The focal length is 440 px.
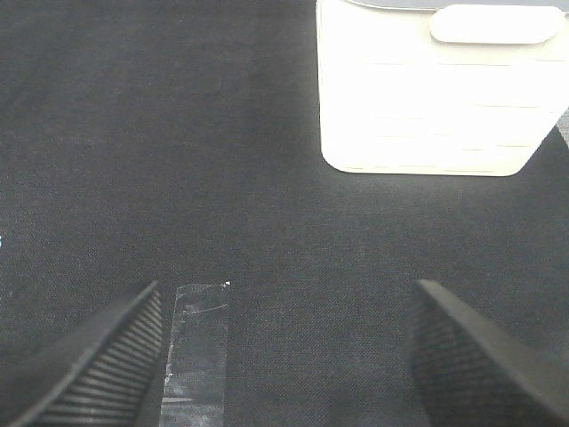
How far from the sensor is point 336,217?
40.6cm

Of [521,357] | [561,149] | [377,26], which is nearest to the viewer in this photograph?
[521,357]

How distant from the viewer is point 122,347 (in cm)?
9.1

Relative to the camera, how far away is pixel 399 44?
299mm

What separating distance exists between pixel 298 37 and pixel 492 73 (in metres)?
0.338

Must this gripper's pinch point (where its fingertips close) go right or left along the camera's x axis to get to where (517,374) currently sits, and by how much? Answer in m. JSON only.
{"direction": "right", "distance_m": 0.039}

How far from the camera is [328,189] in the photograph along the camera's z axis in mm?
428

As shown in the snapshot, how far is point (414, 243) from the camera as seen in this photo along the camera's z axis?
1.275 feet

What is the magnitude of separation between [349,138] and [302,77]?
0.603 feet

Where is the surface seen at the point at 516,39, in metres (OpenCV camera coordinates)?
(0.145, -0.099, 0.280)

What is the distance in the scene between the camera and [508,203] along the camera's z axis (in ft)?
1.368

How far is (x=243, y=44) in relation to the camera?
0.590 metres

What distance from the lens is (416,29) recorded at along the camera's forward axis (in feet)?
0.945

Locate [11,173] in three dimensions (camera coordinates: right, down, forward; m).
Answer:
(-0.266, -0.024, 0.436)

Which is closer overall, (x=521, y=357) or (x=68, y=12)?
(x=521, y=357)

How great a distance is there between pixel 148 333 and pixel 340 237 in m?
0.297

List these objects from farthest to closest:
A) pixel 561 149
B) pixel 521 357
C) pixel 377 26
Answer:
pixel 561 149, pixel 377 26, pixel 521 357

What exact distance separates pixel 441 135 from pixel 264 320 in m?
0.212

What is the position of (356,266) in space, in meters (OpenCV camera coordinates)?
(0.061, 0.057, 0.374)

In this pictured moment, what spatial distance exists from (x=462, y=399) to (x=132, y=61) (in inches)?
22.13

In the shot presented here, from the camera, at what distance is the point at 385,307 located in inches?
13.78

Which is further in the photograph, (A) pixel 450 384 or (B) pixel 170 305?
(B) pixel 170 305

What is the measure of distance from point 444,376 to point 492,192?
1.211ft

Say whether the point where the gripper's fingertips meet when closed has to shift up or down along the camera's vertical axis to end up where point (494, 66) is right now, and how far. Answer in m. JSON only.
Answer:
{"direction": "up", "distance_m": 0.122}

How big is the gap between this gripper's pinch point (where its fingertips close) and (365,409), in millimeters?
221

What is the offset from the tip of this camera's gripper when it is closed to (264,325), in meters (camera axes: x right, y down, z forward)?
(-0.016, 0.066, 0.220)

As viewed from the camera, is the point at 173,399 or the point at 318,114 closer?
the point at 173,399
